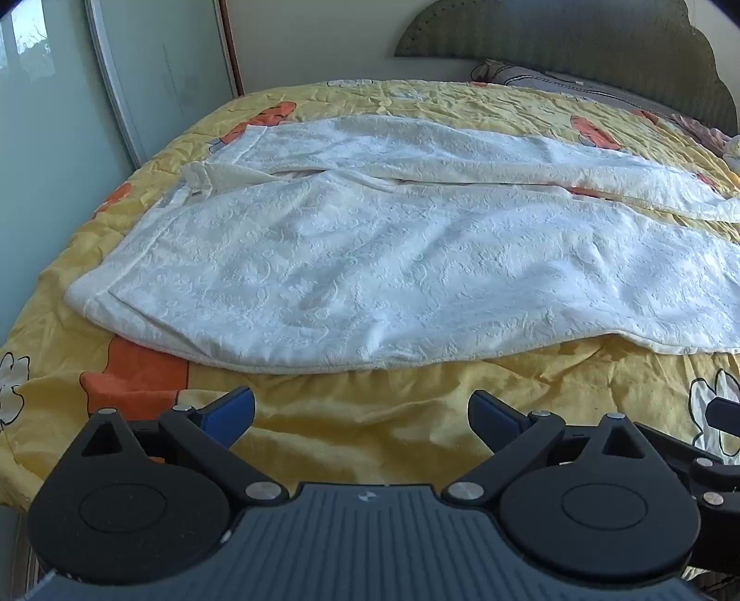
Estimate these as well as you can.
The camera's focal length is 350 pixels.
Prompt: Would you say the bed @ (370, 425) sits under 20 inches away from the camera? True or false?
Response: true

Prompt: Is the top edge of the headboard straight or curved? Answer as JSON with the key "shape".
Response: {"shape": "curved"}

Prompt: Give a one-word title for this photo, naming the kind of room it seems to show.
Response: Bedroom

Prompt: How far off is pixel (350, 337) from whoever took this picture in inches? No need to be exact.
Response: 7 inches

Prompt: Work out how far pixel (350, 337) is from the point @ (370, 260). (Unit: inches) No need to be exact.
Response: 3 inches

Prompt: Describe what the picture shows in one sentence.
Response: A white textured piece of fabric lies spread out on a bed with a yellow patterned cover, with a black gripper in the foreground.

